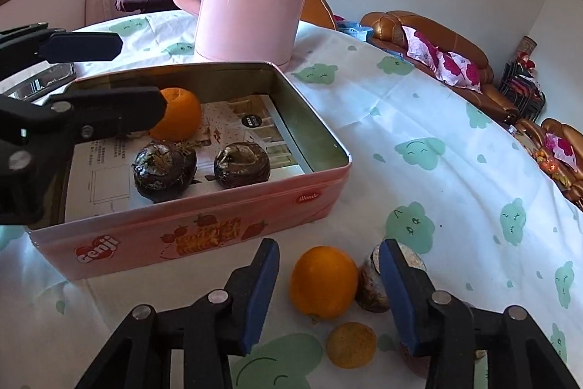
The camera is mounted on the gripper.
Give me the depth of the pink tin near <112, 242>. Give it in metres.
Close to 0.094 m.
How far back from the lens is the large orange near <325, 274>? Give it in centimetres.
Somewhere near 12.3 cm.
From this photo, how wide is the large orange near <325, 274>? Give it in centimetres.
Somewhere near 3.3 cm.
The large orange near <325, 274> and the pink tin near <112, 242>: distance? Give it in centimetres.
About 10.6 cm apart.
